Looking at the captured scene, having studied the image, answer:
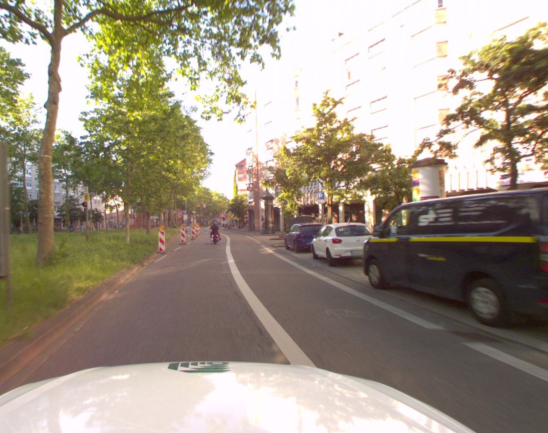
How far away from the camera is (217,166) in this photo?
52810mm

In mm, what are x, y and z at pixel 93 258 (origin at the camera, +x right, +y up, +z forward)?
(-5468, -1239, 10308)

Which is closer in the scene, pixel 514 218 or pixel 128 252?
pixel 514 218

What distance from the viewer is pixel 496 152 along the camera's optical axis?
16.7 metres

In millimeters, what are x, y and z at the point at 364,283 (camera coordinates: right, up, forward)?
(2079, -1635, 9824)

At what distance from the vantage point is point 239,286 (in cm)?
882

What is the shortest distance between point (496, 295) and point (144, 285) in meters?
6.80

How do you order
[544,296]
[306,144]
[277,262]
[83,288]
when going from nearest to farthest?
[544,296] < [83,288] < [277,262] < [306,144]

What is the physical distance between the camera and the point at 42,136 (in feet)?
26.3

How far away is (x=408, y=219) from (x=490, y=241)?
6.68 feet

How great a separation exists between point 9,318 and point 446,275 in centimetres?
675

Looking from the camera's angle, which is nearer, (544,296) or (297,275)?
(544,296)

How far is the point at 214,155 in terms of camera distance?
5138 cm

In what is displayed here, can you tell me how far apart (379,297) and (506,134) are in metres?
12.3

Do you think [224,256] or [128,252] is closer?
[128,252]

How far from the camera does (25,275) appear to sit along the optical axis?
5969mm

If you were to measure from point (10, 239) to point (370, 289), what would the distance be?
7424 millimetres

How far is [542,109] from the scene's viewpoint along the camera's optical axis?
16000 millimetres

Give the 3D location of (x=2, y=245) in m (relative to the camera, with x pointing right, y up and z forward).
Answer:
(-3.84, -0.41, 4.57)

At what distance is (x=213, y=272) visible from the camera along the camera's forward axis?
11.2 m

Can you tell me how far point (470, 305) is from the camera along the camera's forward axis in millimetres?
6468

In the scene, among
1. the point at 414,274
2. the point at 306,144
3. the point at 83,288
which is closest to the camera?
the point at 83,288

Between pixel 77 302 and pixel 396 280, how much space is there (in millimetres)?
6331
